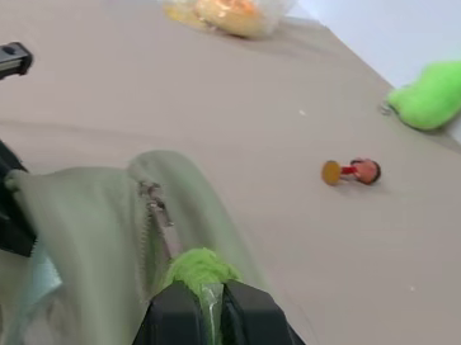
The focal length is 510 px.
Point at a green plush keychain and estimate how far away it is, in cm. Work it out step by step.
Pixel: (426, 104)
Edges: (423, 72), (455, 115)
Size in pixels = √((455 - 423)² + (115 - 72)²) = 54 px
Real size ≈ 6.7 cm
Distance = focal length × real size / size in pixels = 510 × 6.7 / 54 = 63.3 cm
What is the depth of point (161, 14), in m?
0.701
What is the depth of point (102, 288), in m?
0.122
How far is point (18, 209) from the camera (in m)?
0.179
